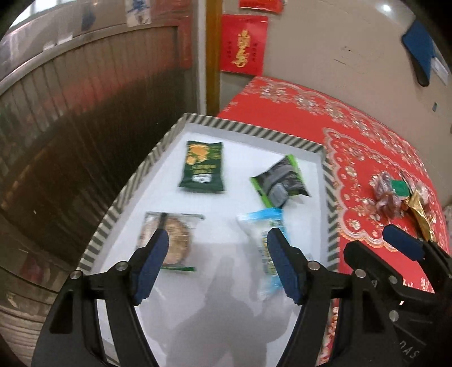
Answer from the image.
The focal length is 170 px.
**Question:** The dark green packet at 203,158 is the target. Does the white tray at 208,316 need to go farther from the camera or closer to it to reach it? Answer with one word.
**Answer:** farther

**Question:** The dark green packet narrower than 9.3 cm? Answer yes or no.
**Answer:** Yes

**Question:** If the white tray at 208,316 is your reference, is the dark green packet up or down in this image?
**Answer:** up

